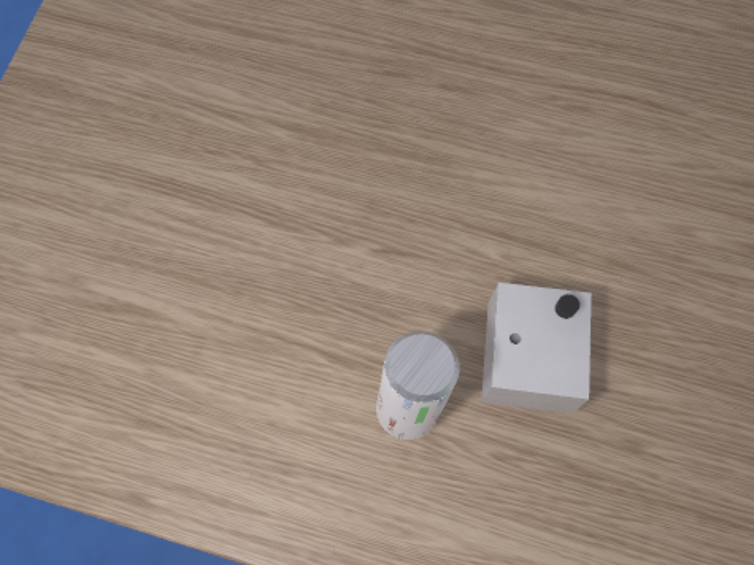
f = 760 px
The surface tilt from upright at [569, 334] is 90 deg.
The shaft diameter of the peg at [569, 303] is 1.8cm.
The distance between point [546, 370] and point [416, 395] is 15.0cm.
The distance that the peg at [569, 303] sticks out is 1.1cm.
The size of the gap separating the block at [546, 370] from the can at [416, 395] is 3.9cm.
